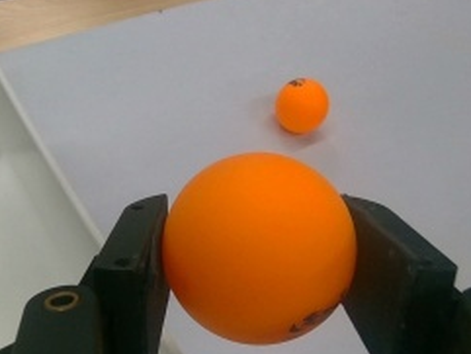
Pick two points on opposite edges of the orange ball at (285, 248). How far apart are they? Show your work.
True span ≈ 4.0 cm
Edge pixels: (163, 248), (354, 248)
Span in pixels = 354 - 163 = 191 px
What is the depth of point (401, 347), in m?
0.077
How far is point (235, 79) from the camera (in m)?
0.360
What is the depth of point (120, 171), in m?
0.292
